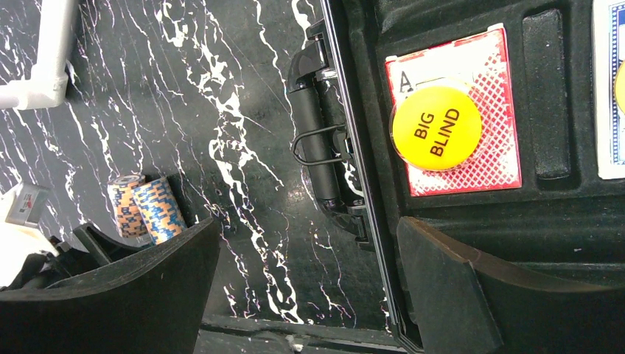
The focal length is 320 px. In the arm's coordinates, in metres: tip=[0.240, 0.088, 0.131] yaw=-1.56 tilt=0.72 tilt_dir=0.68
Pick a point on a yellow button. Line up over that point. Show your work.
Yellow button: pixel (437, 121)
Spot straight below the gripper: (358, 180)
Offset right in the image ~ 0.042 m
Offset up in the image ~ 0.040 m
Image right, in the arm's axes = (cos(yaw), sin(yaw)) = (cos(-1.56), sin(-1.56)) = (0.011, -1.000)
Image up, in the arm's axes = (-sin(yaw), cos(yaw)) = (1.000, 0.011)
Move = offset right * image right + offset up * image up = 0.042 * (0.011, -1.000) + 0.040 * (1.000, 0.011) = (0.040, -0.042) m
New position = tip + move = (0.240, 0.088) + (0.040, -0.042) = (0.280, 0.046) m
Length of the move = sqrt(0.040**2 + (-0.042)**2) = 0.058 m
Already lined up (within 0.02 m)? 0.058 >= 0.02, so no
